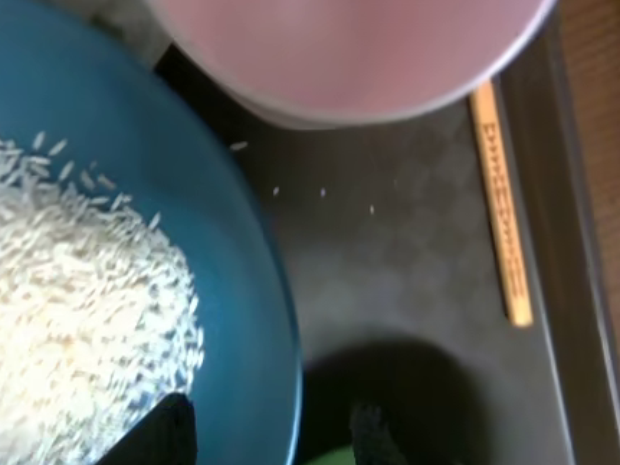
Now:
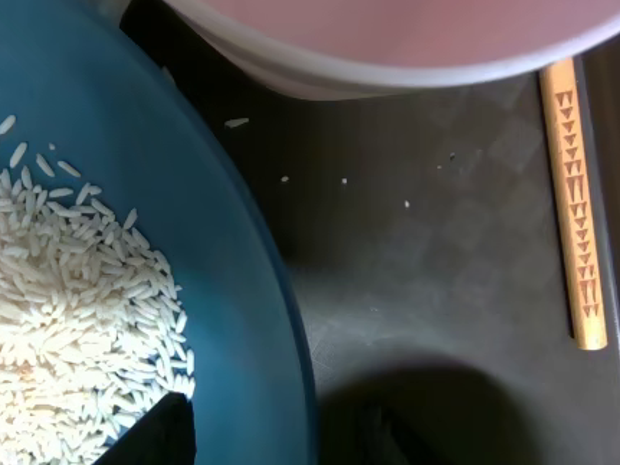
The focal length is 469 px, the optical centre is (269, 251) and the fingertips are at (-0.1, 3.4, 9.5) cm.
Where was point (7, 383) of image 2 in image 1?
[53, 353]
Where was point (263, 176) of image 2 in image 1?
[260, 187]
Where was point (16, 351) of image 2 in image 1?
[61, 327]
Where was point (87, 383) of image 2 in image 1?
[116, 354]
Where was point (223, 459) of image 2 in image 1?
[225, 419]
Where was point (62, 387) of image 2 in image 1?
[97, 358]
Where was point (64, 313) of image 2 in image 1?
[100, 295]
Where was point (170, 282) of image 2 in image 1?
[185, 271]
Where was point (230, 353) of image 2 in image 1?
[233, 325]
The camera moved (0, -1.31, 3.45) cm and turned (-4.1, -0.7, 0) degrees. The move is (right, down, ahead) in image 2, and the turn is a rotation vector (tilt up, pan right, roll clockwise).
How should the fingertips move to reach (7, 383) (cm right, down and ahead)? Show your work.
In image 1: (53, 353)
Lens distortion: small
With the camera's turn undone = (53, 353) rotated by (4.1, 0.7, 0) degrees = (63, 318)
Shift in y = 318 - 383 = -65 px
Pixels from centre = 318 - 251 = 67 px
Depth = (focal length * move down - pixels from centre * move ahead) / shift = (469 * (-1.31) - 67 * 3.45) / (-65) = (-614.39 - 231.15) / (-65) = -845.54 / (-65) = 13.0 cm
Right of the camera = (x - centre x) * depth / focal length = (7 - 269) * 13.0 / 469 = -7.3 cm
Down from the camera = (y - centre y) * depth / focal length = (383 - 251) * 13.0 / 469 = 3.7 cm
Offset = (right, down, depth) - fingertips = (-7.3, 3.7, 13.0) - (-0.1, 3.4, 9.5) = (-7.2, 0.3, 3.5) cm
Between the fingers? no
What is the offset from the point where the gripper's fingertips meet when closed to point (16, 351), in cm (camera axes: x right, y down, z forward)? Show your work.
In image 1: (61, 327)
Lens distortion: small
With the camera's turn undone = (61, 327) rotated by (4.1, 0.7, 0) degrees = (70, 293)
Shift in y = 293 - 351 = -58 px
Pixels from centre = 293 - 251 = 42 px
Depth = (focal length * move down - pixels from centre * move ahead) / shift = (469 * (-1.31) - 42 * 3.45) / (-58) = (-614.39 - 144.9) / (-58) = -759.29 / (-58) = 13.1 cm
Right of the camera = (x - centre x) * depth / focal length = (16 - 269) * 13.1 / 469 = -7.1 cm
Down from the camera = (y - centre y) * depth / focal length = (351 - 251) * 13.1 / 469 = 2.8 cm
Offset = (right, down, depth) - fingertips = (-7.1, 2.8, 13.1) - (-0.1, 3.4, 9.5) = (-7.0, -0.6, 3.6) cm
Between the fingers? no
